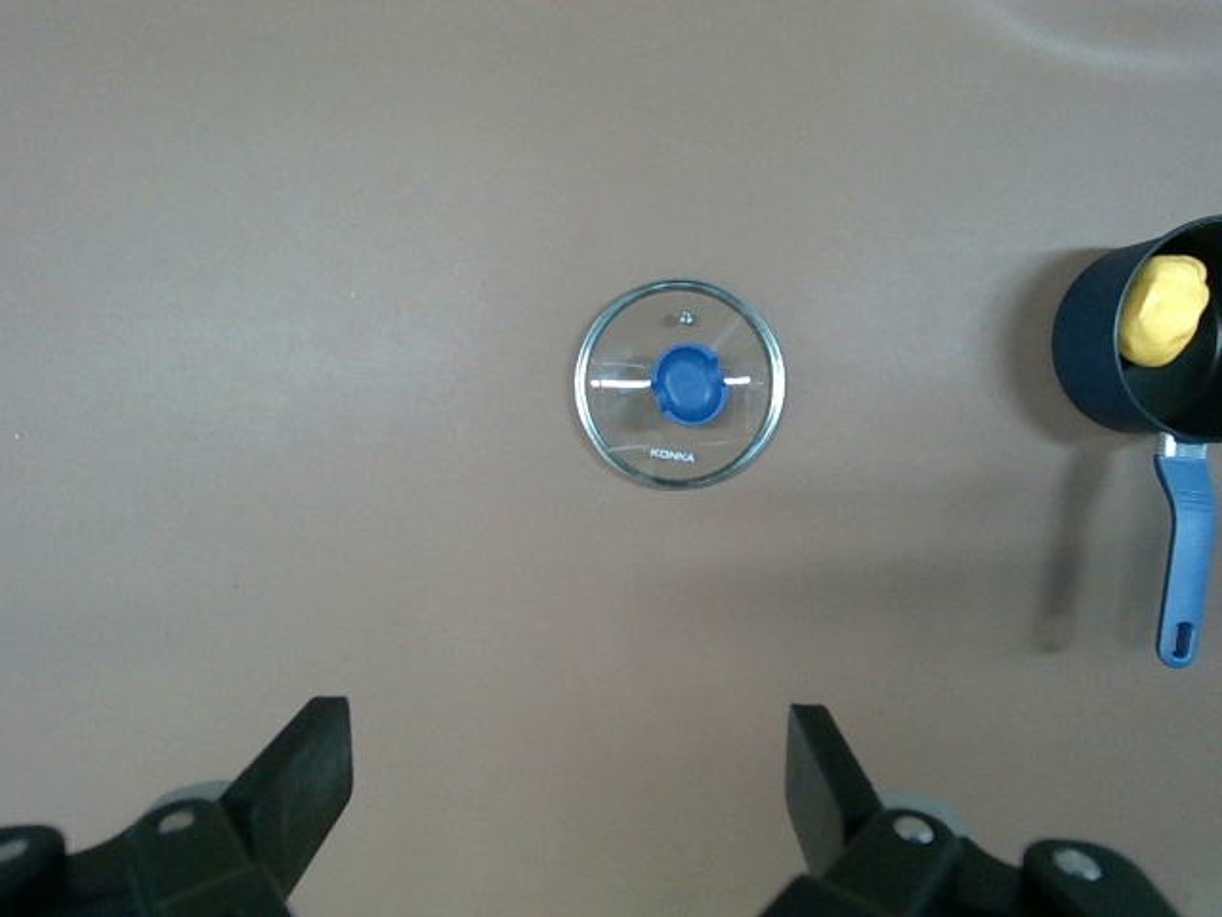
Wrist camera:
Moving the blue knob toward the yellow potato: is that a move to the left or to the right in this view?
Right
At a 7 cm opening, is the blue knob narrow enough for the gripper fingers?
Yes
